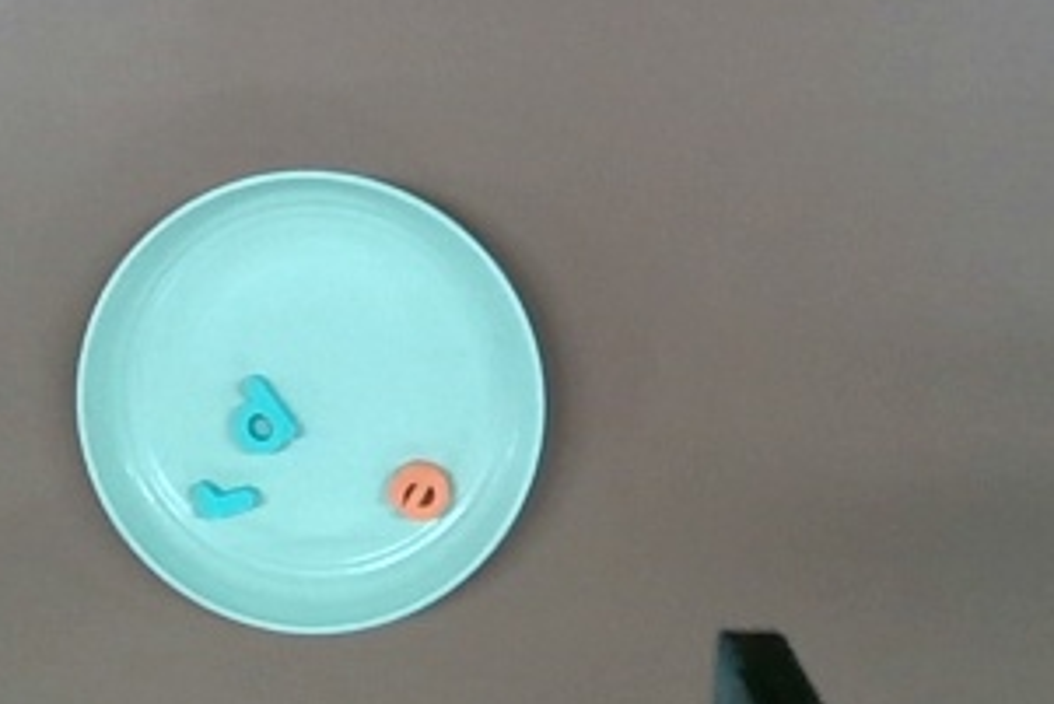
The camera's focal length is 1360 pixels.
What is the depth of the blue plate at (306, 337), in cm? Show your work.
Physical size ~ 19.9 cm
Edges: (78, 402), (544, 402)
Size in pixels = 544 - 78 = 466 px
Distance from the camera = focal length * physical size / size in pixels = 1360 * 19.9 / 466 = 58.1 cm
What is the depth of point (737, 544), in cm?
58.7
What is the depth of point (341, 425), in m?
0.59
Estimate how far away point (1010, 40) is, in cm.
56.6
